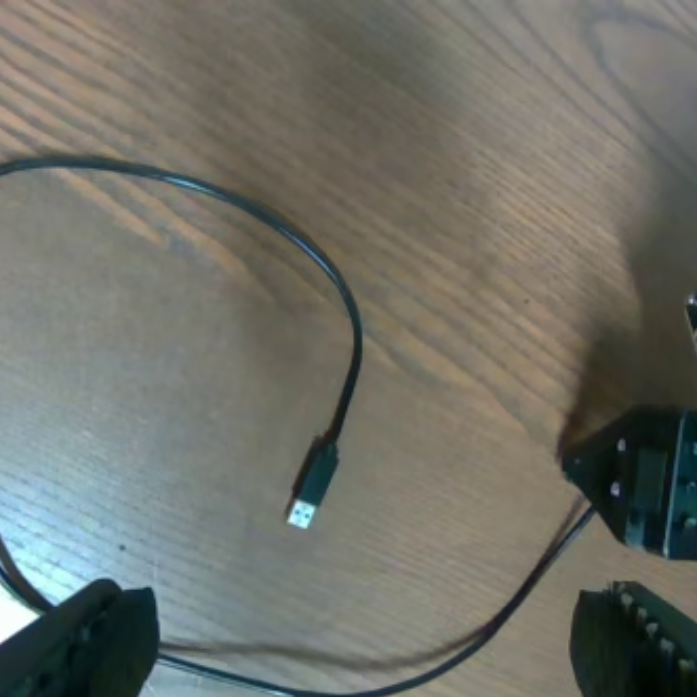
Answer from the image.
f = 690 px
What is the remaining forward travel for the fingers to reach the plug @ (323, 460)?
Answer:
22.8 centimetres.
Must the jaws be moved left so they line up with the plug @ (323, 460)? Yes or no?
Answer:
Yes.
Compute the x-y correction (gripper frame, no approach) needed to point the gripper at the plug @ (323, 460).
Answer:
2.2 centimetres left, 12.0 centimetres down.
